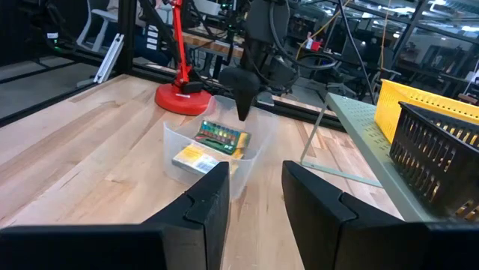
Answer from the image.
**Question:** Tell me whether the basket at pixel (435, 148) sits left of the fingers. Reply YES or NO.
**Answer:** NO

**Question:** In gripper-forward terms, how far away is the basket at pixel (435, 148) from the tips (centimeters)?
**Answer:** 6.0

